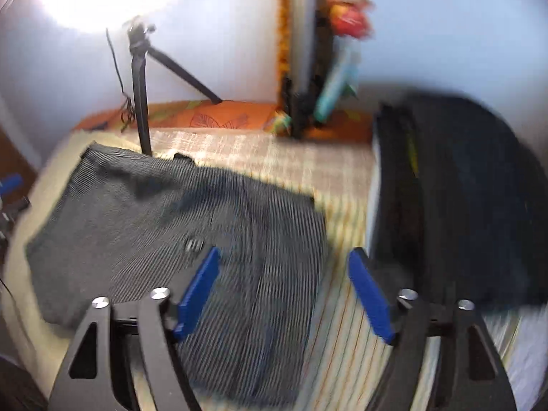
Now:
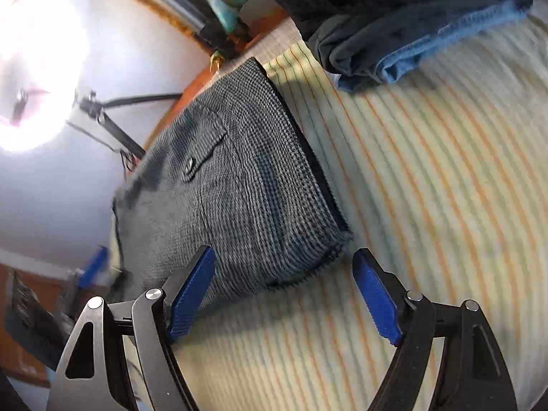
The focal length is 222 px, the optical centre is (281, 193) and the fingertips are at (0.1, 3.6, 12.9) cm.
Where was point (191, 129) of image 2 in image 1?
[214, 195]
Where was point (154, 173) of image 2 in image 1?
[147, 187]
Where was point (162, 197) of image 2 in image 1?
[139, 219]
